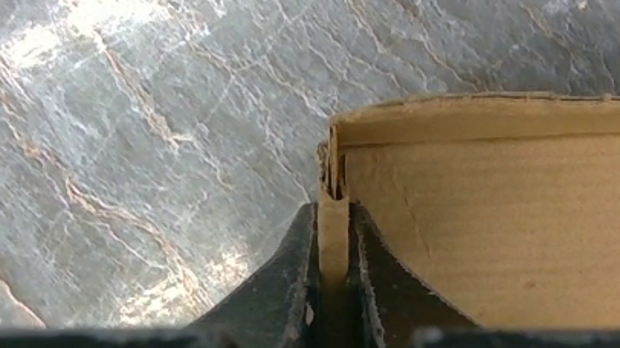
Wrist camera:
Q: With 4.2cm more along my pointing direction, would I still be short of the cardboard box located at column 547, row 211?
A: no
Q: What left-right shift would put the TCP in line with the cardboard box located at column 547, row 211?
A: right 0.065m
